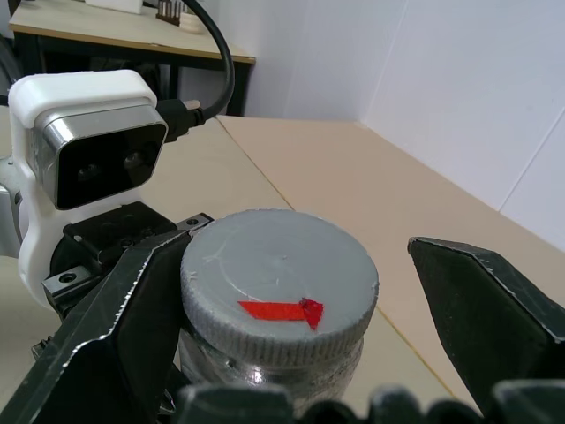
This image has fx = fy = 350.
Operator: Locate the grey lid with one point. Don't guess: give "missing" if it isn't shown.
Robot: (x=278, y=275)
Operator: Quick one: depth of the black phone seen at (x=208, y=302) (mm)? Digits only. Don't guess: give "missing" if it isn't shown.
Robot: missing
